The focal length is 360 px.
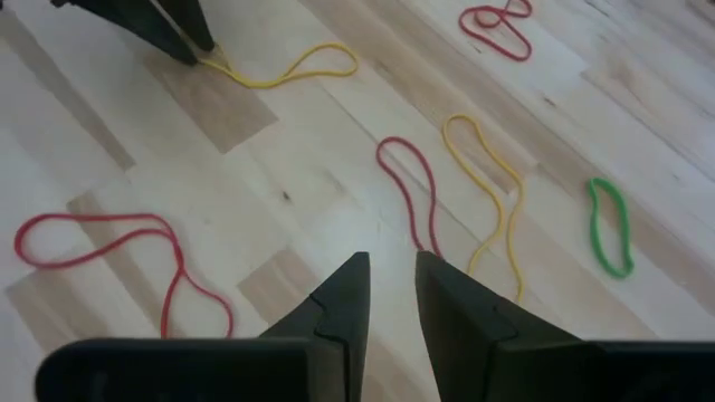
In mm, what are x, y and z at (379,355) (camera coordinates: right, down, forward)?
(11, 85, 203)

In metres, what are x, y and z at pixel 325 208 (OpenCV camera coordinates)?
(-0.022, 0.003, 0.233)

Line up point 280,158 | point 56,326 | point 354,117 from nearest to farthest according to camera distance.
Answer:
point 56,326, point 280,158, point 354,117

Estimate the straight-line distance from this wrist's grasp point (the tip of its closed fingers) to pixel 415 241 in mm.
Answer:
127

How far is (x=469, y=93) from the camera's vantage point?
0.293 m

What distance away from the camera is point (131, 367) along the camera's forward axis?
3.6cm

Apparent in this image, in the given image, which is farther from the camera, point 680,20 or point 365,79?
point 680,20

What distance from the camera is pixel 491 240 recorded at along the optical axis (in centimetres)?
24.2

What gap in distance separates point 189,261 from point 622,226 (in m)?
0.297

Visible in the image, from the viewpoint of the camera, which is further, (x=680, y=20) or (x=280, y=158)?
(x=680, y=20)

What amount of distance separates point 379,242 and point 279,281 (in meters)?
0.065

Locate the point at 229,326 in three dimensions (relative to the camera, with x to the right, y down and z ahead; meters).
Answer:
(-0.070, 0.066, 0.196)

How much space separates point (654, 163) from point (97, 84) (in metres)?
0.424

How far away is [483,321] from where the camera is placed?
0.215 feet

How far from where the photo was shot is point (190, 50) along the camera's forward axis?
0.248 meters

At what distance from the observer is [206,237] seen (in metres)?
0.213

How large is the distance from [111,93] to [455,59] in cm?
25.9

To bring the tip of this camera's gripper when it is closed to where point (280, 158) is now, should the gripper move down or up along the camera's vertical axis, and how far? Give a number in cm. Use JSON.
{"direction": "up", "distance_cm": 4.9}

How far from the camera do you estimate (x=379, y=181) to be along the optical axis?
247 millimetres

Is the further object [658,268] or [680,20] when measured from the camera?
[680,20]

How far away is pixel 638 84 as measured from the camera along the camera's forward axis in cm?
33.4

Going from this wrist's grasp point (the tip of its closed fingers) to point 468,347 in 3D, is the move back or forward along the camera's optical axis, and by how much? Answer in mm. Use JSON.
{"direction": "back", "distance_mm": 41}

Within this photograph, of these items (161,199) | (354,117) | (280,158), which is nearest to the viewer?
(161,199)

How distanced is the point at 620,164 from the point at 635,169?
1.3cm

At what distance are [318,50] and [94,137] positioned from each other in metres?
0.166

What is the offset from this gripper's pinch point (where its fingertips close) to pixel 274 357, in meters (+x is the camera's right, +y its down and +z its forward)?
(-0.019, -0.003, -0.073)

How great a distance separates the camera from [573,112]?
0.305 meters
